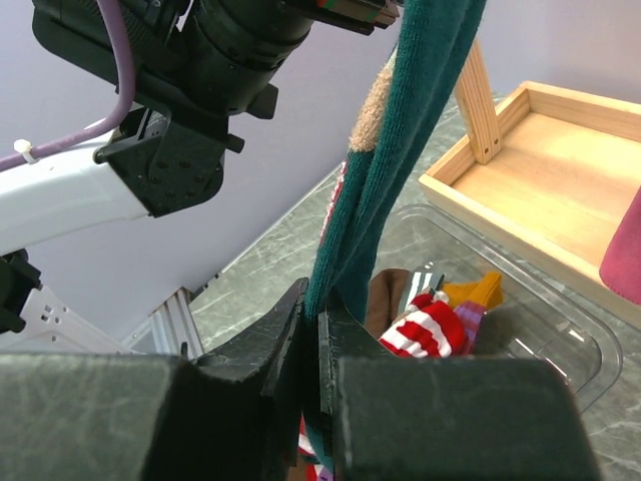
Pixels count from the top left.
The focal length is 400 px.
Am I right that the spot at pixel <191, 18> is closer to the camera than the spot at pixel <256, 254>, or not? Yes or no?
Yes
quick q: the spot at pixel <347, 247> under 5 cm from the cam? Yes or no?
No
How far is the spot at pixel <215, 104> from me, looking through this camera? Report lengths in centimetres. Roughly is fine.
23 cm
